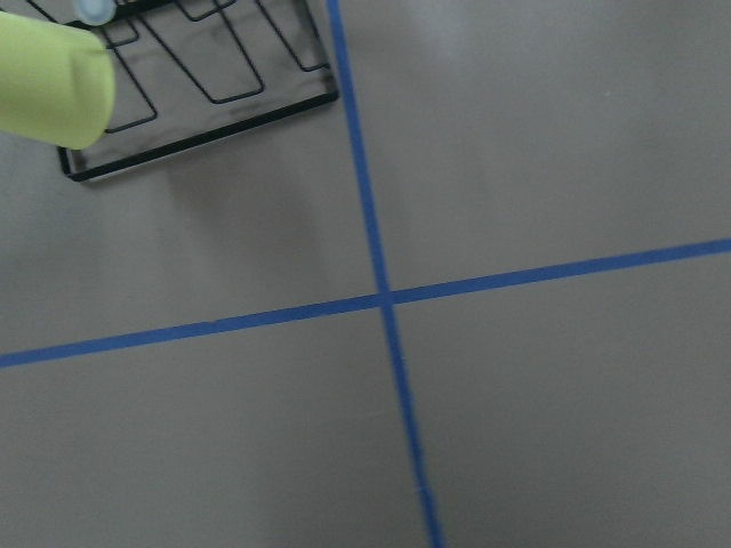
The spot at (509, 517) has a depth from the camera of 375 millimetres.
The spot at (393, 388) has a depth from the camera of 392 millimetres.
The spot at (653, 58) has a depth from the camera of 414 millimetres.
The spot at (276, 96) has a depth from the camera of 424 millimetres.
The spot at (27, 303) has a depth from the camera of 419 millimetres.
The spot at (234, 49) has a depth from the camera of 434 millimetres.
